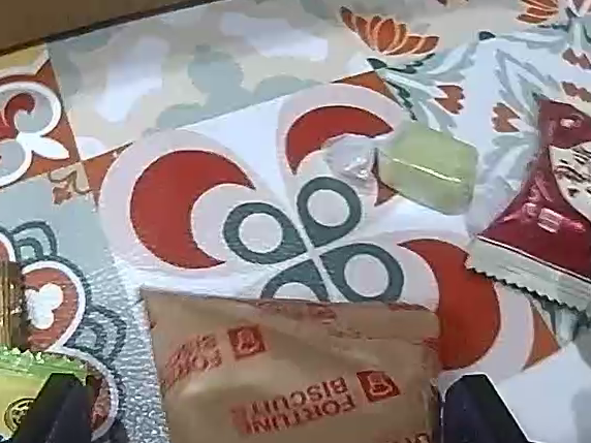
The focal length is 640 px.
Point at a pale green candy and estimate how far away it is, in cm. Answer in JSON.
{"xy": [425, 164], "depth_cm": 16.0}
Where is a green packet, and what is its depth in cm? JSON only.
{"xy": [0, 383], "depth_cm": 12.6}
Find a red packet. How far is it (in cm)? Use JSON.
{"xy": [539, 243], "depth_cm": 14.2}
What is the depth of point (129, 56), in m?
0.188
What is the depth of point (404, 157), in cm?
16.1
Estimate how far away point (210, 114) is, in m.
0.177
